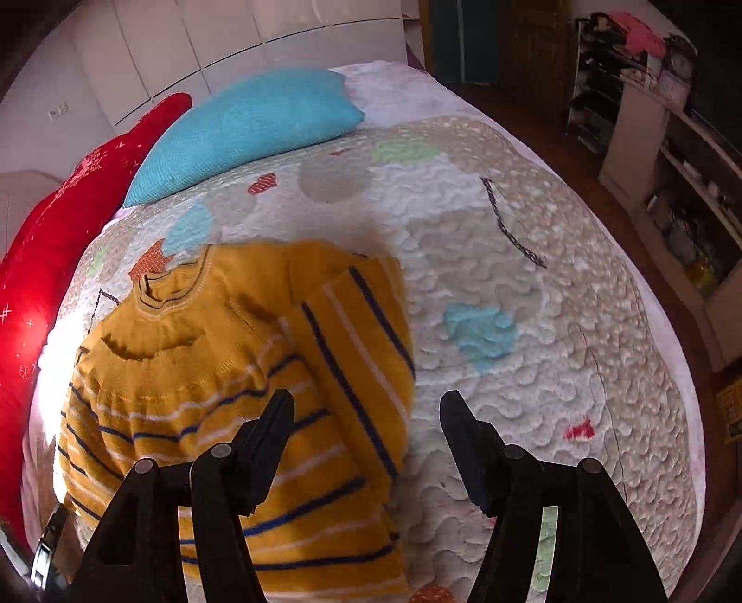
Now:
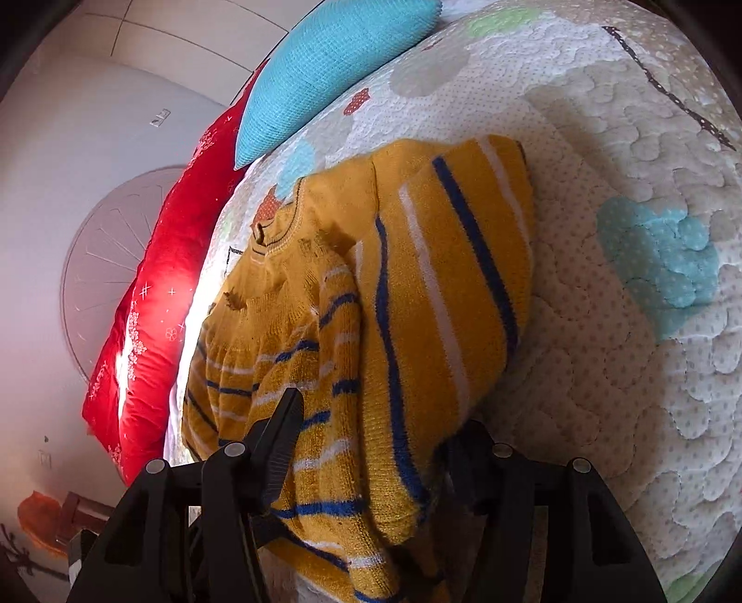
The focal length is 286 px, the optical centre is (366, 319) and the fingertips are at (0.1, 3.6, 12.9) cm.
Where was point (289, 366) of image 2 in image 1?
[234, 408]
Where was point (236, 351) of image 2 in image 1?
[145, 398]
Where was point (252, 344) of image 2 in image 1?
[166, 393]
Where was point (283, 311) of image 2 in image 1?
[203, 365]
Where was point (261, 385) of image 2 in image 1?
[203, 425]
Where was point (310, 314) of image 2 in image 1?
[242, 369]
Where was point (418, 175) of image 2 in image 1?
[339, 277]
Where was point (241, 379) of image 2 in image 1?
[159, 425]
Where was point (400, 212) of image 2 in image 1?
[326, 302]
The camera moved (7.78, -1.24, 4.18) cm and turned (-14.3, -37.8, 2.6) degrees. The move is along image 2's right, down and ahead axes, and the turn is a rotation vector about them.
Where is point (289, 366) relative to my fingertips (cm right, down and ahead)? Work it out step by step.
In image 1: (234, 408)
Lens distortion: too large to triangulate
Depth by eye ≈ 13.8 cm
Right of the camera ≈ -3.9 cm
Down from the camera ≈ 2.3 cm
From the fingertips = (right, down, depth) − fingertips = (-3.9, 2.3, 13.8) − (0.1, 3.6, 12.9) = (-4.0, -1.3, 0.9) cm
Between the fingers? maybe
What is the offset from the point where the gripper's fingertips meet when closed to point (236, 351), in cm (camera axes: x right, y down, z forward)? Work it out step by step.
In image 1: (145, 398)
Lens distortion: too large to triangulate
Depth by eye ≈ 21.7 cm
Right of the camera ≈ -10.7 cm
Down from the camera ≈ 2.6 cm
From the fingertips = (right, down, depth) − fingertips = (-10.7, 2.6, 21.7) − (0.1, 3.6, 12.9) = (-10.8, -1.0, 8.8) cm
Between the fingers? no
